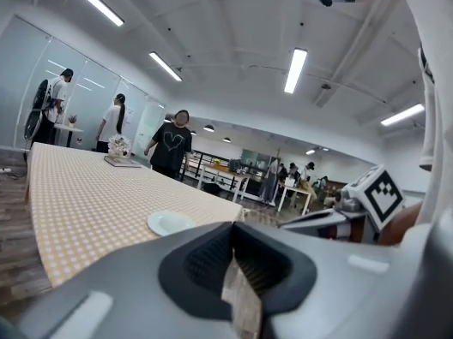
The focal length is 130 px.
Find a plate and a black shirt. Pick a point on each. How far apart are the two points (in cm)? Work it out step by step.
Plate: pixel (164, 223), depth: about 36.0 cm
Black shirt: pixel (173, 139), depth: about 173.8 cm
Difference across the image: about 74.5 cm
Depth difference = 173.8 - 36.0 = 137.8 cm
Total distance = sqrt(difference across the image^2 + depth difference^2) = sqrt(74.5^2 + 137.8^2) = 156.6 cm
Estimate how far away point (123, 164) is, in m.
0.761
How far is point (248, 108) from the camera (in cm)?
390.3
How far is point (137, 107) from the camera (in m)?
3.445
